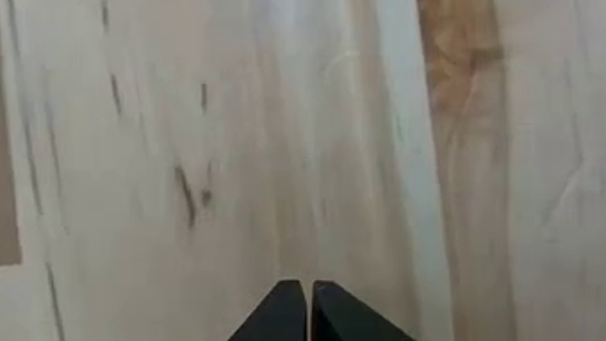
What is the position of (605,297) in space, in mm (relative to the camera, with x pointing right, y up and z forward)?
(60, -25, 118)

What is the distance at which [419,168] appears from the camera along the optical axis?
0.395 feet

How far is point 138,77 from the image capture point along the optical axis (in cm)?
12.3

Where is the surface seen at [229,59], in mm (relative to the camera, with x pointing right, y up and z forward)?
(-16, 23, 123)

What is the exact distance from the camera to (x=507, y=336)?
0.384ft

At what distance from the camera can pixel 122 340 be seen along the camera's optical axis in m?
0.117

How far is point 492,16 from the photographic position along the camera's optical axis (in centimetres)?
12.3

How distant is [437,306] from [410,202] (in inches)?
0.85

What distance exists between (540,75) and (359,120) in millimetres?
38

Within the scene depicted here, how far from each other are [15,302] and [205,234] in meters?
0.044

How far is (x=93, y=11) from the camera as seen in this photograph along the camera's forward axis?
0.407 feet

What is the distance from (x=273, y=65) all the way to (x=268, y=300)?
0.172 ft

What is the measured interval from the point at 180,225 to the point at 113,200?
0.016 meters

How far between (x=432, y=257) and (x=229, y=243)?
0.042 meters

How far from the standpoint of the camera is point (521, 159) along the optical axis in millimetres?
120

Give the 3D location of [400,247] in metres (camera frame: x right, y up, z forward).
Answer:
(0.020, -0.016, 0.119)

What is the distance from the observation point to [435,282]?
0.118 metres

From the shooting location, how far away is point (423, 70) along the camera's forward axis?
122 millimetres
